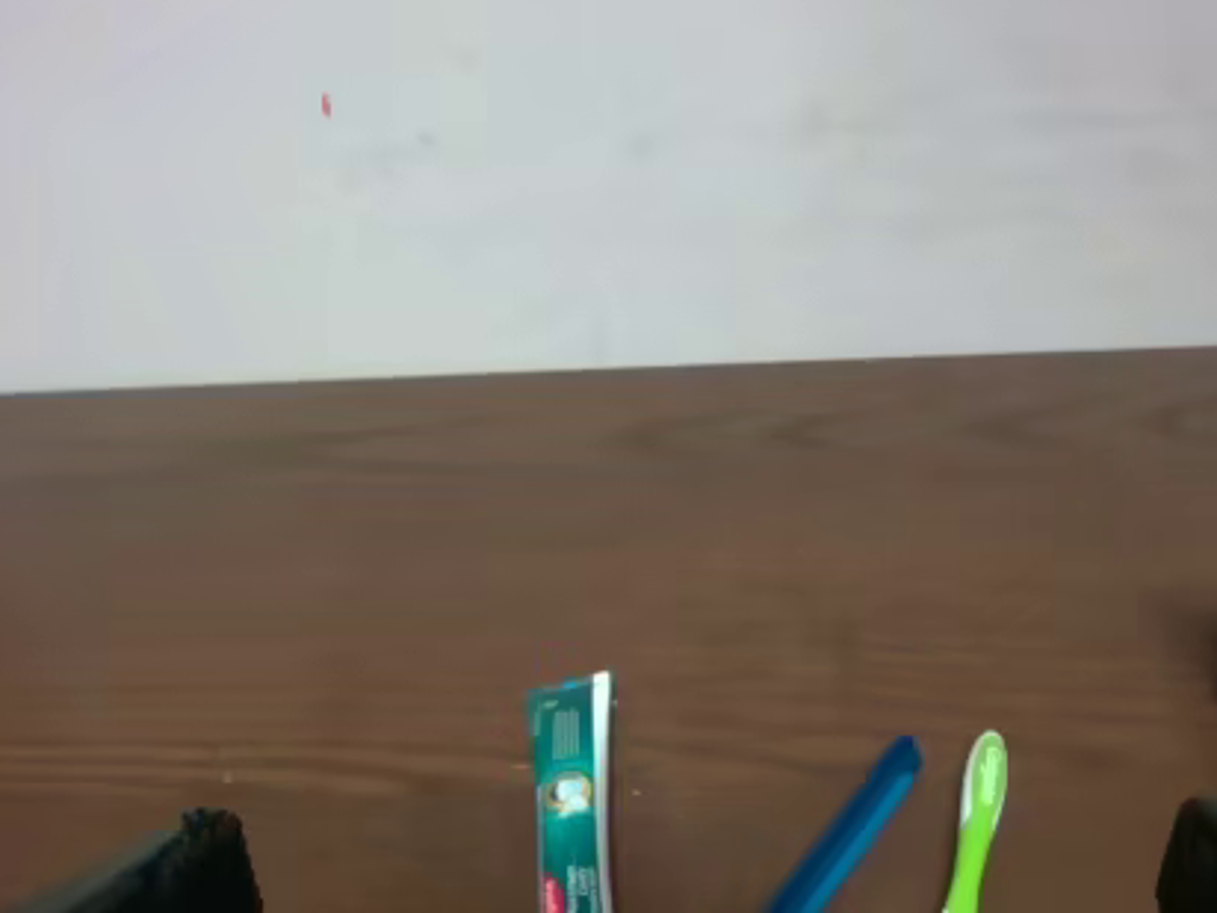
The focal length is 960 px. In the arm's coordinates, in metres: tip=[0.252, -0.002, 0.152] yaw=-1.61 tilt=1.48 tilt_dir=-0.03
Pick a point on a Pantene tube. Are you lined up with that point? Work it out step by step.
Pantene tube: pixel (568, 707)
Going straight down, the gripper lands: below the picture
Error right in the picture ≈ -0.043 m
Error up in the picture ≈ 0.188 m
Picture right, in the arm's axes = (cos(yaw), sin(yaw)) = (cos(-1.61), sin(-1.61)) = (-0.039, -0.999)
Picture up, in the arm's axes = (-sin(yaw), cos(yaw)) = (0.999, -0.039)
Move = error right × picture right + error up × picture up = -0.043 × (-0.039, -0.999) + 0.188 × (0.999, -0.039) = (0.189, 0.036) m
Target = tip + move = (0.252, -0.002) + (0.189, 0.036) = (0.441, 0.034) m
Distance to move = √(0.189² + 0.036²) = 0.192 m
Lined up (within 0.02 m)? 0.192 ≥ 0.02, so no
